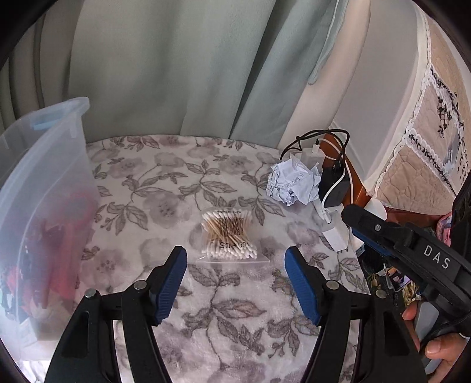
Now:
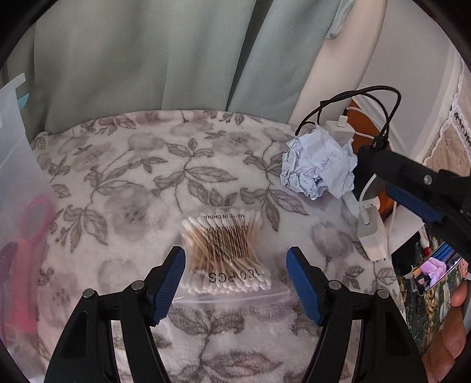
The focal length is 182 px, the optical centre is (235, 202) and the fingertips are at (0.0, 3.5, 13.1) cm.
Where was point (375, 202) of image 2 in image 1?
[339, 208]
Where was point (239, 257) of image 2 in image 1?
[238, 234]
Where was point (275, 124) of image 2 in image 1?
[266, 149]
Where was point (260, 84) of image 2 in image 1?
[256, 118]
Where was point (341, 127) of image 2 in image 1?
[314, 153]
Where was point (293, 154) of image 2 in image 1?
[275, 174]
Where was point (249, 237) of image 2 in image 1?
[244, 226]
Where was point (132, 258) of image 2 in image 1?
[167, 238]
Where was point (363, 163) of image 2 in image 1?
[325, 180]
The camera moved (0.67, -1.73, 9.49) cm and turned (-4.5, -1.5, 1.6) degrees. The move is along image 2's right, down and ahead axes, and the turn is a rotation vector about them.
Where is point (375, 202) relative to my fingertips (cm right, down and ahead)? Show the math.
Same point in image 1: (339, 208)
Lens distortion: too large to triangulate
Depth ≈ 19.7 cm
Right of the camera ≈ 19.5 cm
Down from the camera ≈ -0.1 cm
From the fingertips = (right, down, depth) - fingertips = (19.5, -0.1, 19.7) - (0.0, 3.5, 13.1) = (19.5, -3.6, 6.6) cm
If I closed now, would that point be between the fingertips? no
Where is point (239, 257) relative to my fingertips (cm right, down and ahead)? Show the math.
Same point in image 1: (238, 234)
Lens distortion: small
Without the rotation = (238, 234) rotated by (4.5, 1.5, -1.6) degrees = (243, 219)
Parallax in y = 219 - 257 = -38 px
Pixels from centre = 219 - 202 = 17 px
Depth = (focal length * move down - pixels from centre * move ahead) / parallax = (182 * (-1.73) - 17 * 9.49) / (-38) = (-314.86 - 161.33) / (-38) = -476.19 / (-38) = 12.5 cm
Right of the camera = (x - centre x) * depth / focal length = (239 - 235) * 12.5 / 182 = 0.3 cm
Down from the camera = (y - centre y) * depth / focal length = (257 - 202) * 12.5 / 182 = 3.8 cm
From the fingertips = (right, down, depth) - fingertips = (0.3, 3.8, 12.5) - (0.0, 3.5, 13.1) = (0.3, 0.3, -0.6) cm
If I closed now, would that point be between the fingertips? yes
